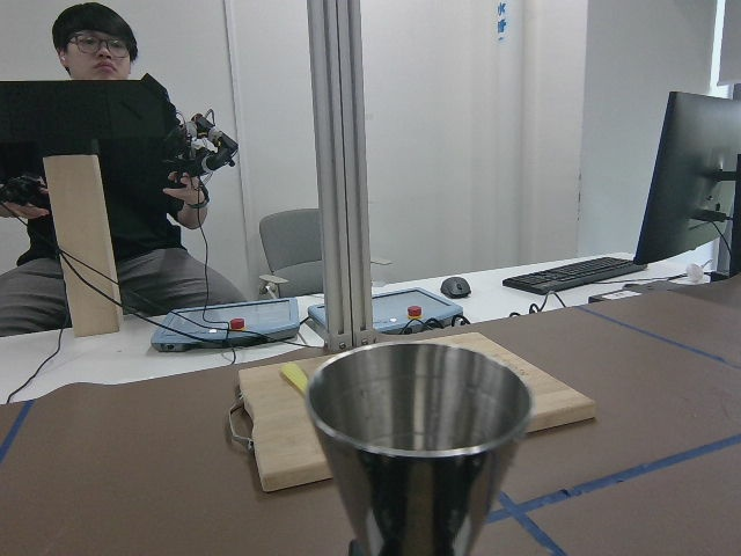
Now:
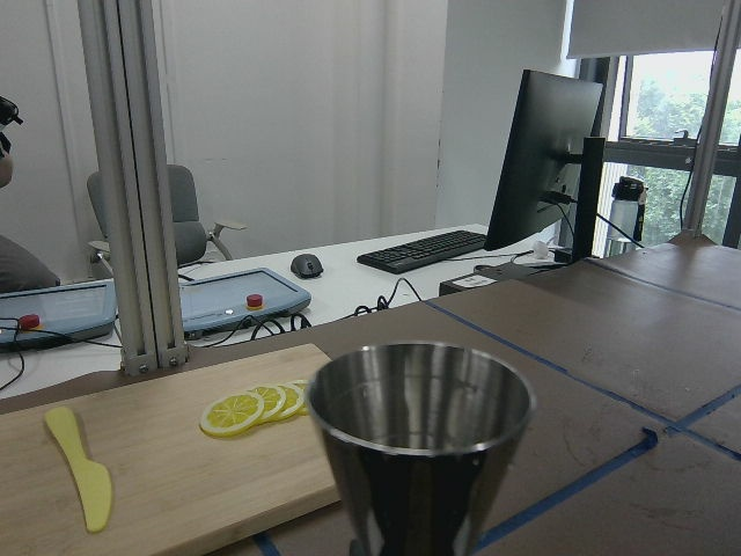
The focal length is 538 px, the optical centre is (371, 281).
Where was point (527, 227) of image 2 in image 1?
[678, 245]
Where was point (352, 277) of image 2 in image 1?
[499, 297]
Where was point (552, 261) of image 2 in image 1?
[708, 281]
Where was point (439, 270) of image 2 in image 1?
[586, 290]
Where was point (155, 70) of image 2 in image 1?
[361, 110]
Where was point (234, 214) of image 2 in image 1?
[381, 251]
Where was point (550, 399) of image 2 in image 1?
[707, 380]
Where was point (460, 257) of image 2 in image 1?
[607, 281]
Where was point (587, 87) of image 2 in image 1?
[738, 106]
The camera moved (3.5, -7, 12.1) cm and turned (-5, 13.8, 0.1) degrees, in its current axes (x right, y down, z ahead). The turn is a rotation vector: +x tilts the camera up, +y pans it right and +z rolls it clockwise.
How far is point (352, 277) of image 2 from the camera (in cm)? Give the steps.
In image 1: (499, 297)
Lens distortion: small
Corrected for the turn = (499, 297) rotated by (5, -13.8, -0.1) degrees = (367, 250)
Shift in y = 250 - 277 = -27 px
Pixels from centre = 250 - 281 = -31 px
Depth = (focal length * move down - pixels from centre * move ahead) / shift = (538 * (-7) - (-31) * 12.1) / (-27) = (-3766 - (-375.1)) / (-27) = -3390.9 / (-27) = 125.6 cm
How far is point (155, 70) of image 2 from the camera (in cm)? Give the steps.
In image 1: (361, 110)
Lens distortion: small
Corrected for the turn = (361, 110) rotated by (5, -13.8, -0.1) degrees = (225, 49)
Shift in x = 225 - 155 = 70 px
Pixels from centre = 225 - 371 = -146 px
Depth = (focal length * move right - pixels from centre * move ahead) / shift = (538 * 3.5 - (-146) * 12.1) / 70 = (1883 - (-1766.6)) / 70 = 3649.6 / 70 = 52.1 cm
